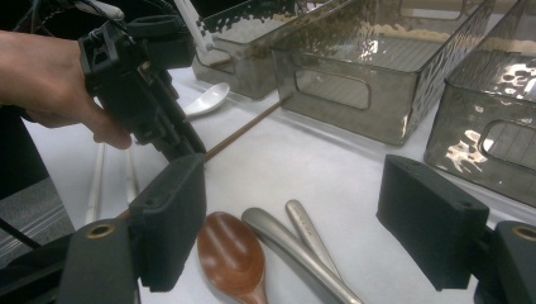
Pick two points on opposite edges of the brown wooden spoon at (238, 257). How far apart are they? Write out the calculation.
True size ≈ 4.3 cm
Edges: (199, 259), (263, 256)
Apparent size = √((263 − 199)² + (259 − 256)²) = 64 px
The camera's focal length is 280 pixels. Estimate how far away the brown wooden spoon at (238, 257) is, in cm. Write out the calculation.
Distance from the camera = focal length × true size ÷ apparent size = 280 × 4.3 ÷ 64 = 18.8 cm
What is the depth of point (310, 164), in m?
0.26
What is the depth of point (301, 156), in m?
0.27
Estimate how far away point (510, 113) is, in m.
0.17
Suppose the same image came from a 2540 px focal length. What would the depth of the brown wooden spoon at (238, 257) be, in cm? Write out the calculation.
Distance from the camera = focal length × true size ÷ apparent size = 2540 × 4.3 ÷ 64 = 170.7 cm
